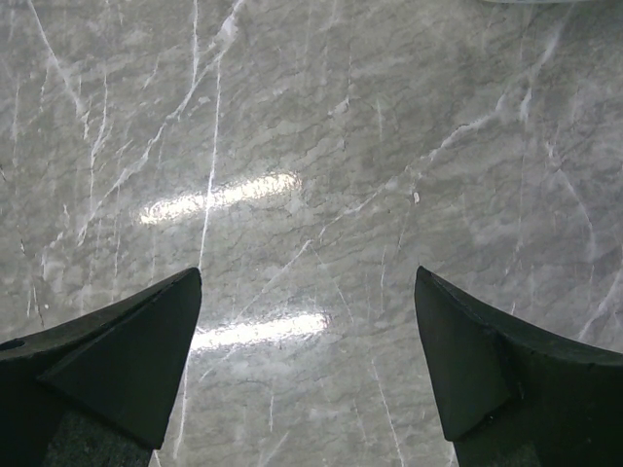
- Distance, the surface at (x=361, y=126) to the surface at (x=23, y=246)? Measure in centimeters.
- approx 30.9 cm
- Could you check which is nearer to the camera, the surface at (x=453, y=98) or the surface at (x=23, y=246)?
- The surface at (x=453, y=98) is nearer.
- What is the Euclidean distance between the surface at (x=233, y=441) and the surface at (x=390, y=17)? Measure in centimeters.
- That's roughly 34.7 cm.
